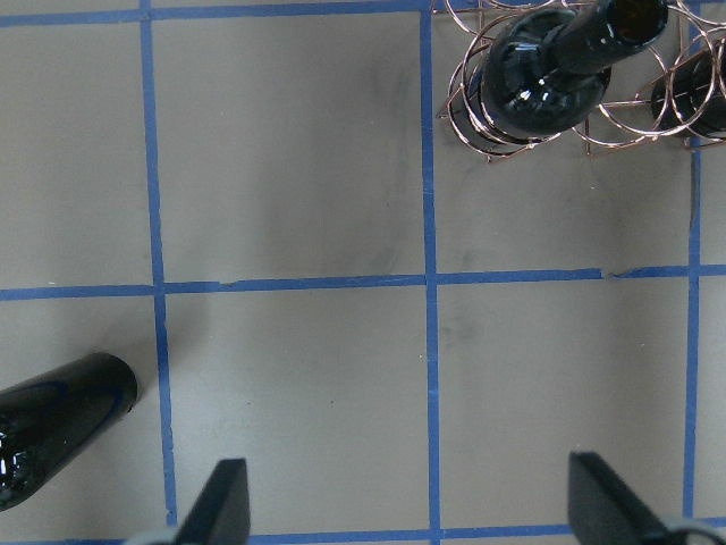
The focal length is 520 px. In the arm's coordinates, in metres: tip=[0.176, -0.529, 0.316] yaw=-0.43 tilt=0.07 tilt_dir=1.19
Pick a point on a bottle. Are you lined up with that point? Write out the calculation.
Bottle: at (53, 413)
Where the gripper would land: (381, 330)
Offset right in the image ≈ -0.226 m
Offset up in the image ≈ -0.035 m
Image right, in the arm's axes = (cos(yaw), sin(yaw)) = (cos(-0.43), sin(-0.43)) = (0.909, -0.417)
Image up, in the arm's axes = (-sin(yaw), cos(yaw)) = (0.417, 0.909)
Move = offset right × image right + offset up × image up = -0.226 × (0.909, -0.417) + (-0.035) × (0.417, 0.909) = (-0.220, 0.062) m
Target = tip + move = (0.176, -0.529) + (-0.220, 0.062) = (-0.044, -0.467) m
Length of the move = √((-0.220)² + 0.062²) = 0.229 m
Lined up (within 0.02 m)? 0.229 ≥ 0.02, so no
